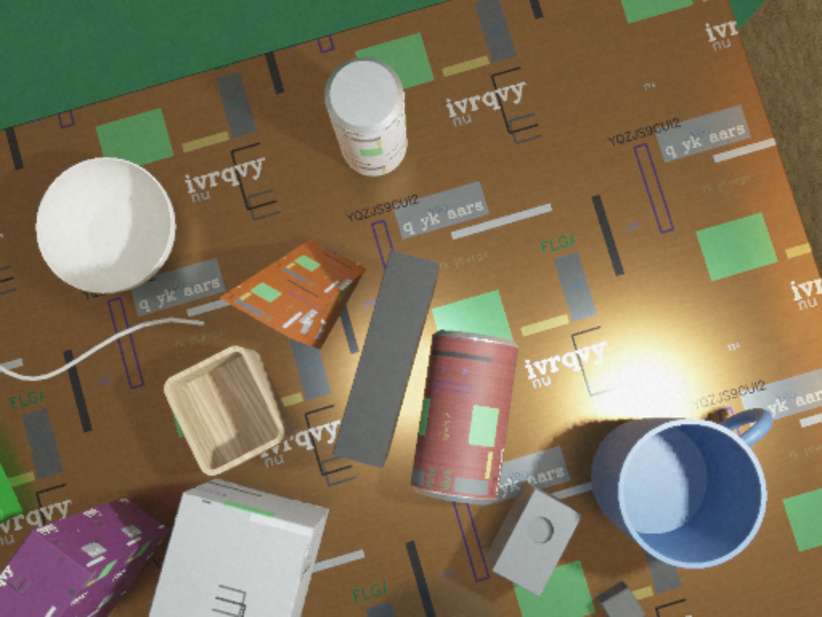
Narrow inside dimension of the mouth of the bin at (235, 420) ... 60 millimetres
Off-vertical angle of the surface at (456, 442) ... 82°
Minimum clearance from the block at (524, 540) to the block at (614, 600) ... 51 millimetres
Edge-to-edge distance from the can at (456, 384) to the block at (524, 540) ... 17 millimetres
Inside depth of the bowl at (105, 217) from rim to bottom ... 43 millimetres
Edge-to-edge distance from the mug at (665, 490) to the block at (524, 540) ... 19 millimetres
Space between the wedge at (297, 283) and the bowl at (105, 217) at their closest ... 82 millimetres
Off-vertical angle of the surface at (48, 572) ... 90°
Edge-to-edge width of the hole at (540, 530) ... 19 millimetres
